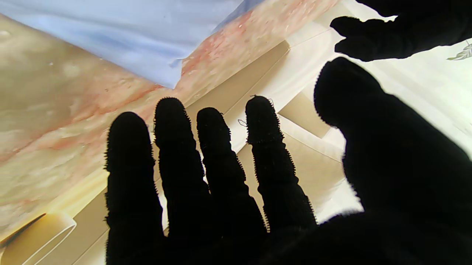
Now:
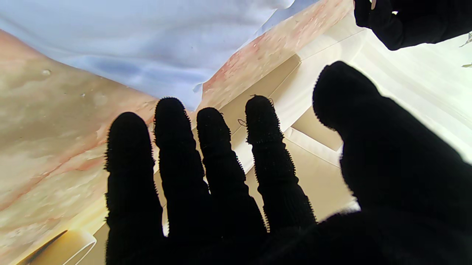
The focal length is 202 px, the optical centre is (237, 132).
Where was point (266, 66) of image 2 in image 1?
[254, 51]
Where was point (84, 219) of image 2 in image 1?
[64, 203]
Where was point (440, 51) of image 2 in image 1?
hidden
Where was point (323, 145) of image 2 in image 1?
[309, 132]
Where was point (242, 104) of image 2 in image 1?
[229, 89]
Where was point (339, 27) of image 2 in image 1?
[329, 15]
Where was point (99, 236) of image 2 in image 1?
[80, 220]
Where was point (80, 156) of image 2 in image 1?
[54, 133]
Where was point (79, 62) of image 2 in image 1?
[40, 23]
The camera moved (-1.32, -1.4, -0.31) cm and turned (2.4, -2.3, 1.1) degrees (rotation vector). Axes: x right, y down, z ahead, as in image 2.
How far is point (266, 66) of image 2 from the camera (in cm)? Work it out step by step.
In image 1: (254, 51)
Lens distortion: small
With the camera's turn undone = (254, 51) rotated by (-2.4, 2.3, -1.1) degrees = (260, 60)
Disparity in x = 260 - 266 = -6 px, too small to triangulate
Estimated depth ≈ 46.1 cm
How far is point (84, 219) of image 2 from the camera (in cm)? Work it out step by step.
In image 1: (64, 203)
Lens distortion: small
With the camera's turn undone = (64, 203) rotated by (-2.4, 2.3, -1.1) degrees = (76, 213)
Disparity in x = 76 - 84 = -8 px, too small to triangulate
Estimated depth ≈ 38.6 cm
